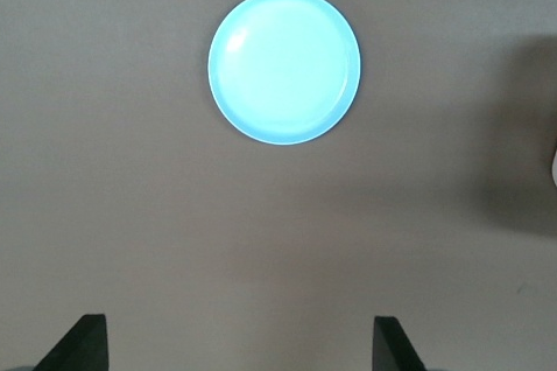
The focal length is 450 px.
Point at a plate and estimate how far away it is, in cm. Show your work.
Location: (283, 63)
Opposite edges: (209, 67), (359, 67)
Size in pixels = 359 - 209 = 150 px
Physical size ≈ 18.3 cm
Distance = focal length * physical size / size in pixels = 450 * 18.3 / 150 = 54.9 cm
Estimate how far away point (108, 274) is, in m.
0.638
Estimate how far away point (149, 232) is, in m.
0.621
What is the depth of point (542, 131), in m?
0.575
